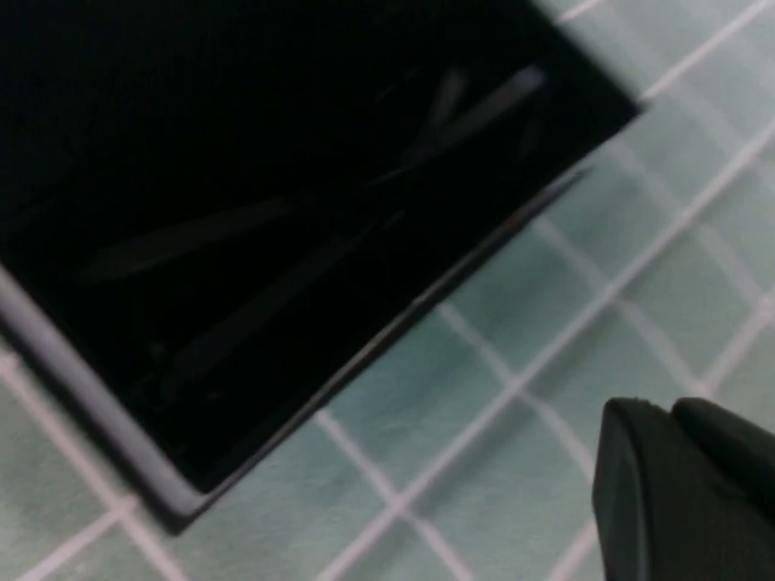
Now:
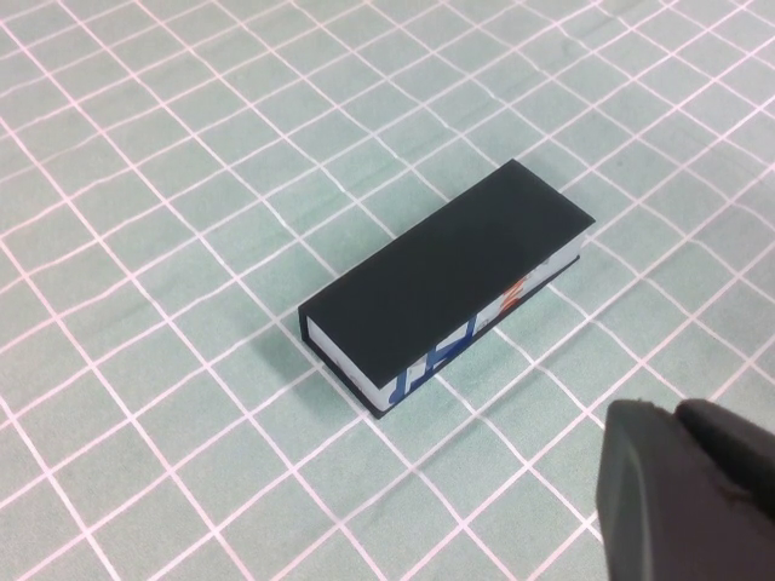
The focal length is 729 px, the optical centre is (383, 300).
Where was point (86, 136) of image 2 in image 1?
out of view
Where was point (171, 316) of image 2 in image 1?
out of view
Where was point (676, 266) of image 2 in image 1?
[740, 205]
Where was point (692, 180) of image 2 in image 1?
[754, 51]
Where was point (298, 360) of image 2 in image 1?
out of view
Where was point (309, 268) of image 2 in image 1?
out of view
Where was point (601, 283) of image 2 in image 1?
[625, 223]
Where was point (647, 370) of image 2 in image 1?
hidden
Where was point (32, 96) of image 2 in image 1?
out of view
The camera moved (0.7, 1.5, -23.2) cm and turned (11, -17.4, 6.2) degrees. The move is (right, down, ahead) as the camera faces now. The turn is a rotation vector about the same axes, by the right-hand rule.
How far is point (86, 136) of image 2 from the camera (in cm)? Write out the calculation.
In image 1: out of view, so can't triangulate
Estimated depth ~ 48.5 cm
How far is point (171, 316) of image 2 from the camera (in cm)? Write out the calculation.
In image 1: out of view, so can't triangulate
Estimated depth ~ 41.0 cm
